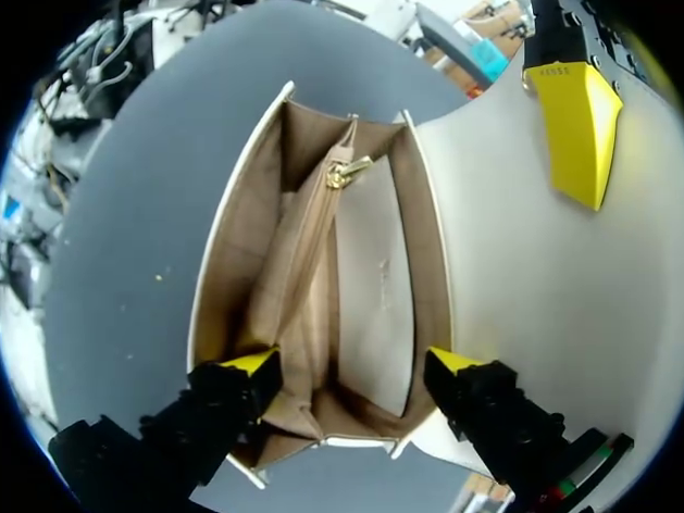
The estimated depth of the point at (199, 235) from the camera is 16.4 cm.
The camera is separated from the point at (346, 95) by 25.9 cm.
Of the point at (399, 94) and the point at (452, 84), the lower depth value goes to the point at (399, 94).
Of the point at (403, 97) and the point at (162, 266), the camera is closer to the point at (162, 266).
